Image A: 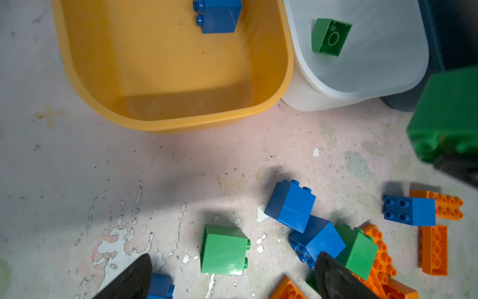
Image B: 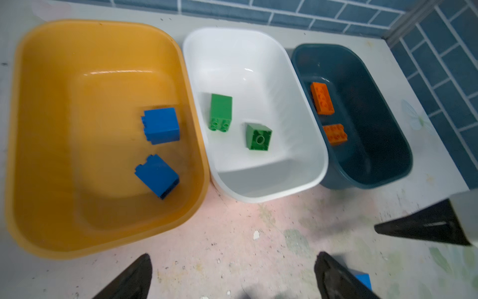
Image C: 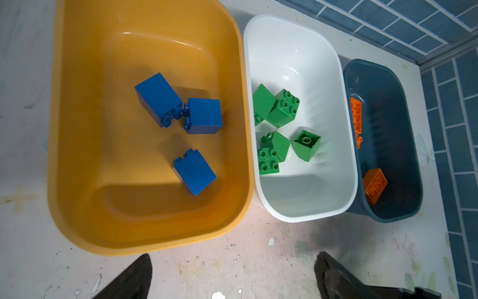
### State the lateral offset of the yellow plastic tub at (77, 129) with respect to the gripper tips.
left by 13.5 cm

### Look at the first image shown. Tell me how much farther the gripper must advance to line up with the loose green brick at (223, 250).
4.0 cm

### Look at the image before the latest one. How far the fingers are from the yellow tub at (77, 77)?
30.3 cm

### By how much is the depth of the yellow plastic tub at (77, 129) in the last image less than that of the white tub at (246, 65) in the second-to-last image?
15.9 cm

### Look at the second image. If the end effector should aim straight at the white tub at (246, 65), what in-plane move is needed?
right by 2.8 cm, up by 9.9 cm

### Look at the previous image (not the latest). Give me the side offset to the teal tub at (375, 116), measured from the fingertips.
right by 25.8 cm

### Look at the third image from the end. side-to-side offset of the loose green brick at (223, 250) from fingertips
left by 0.7 cm

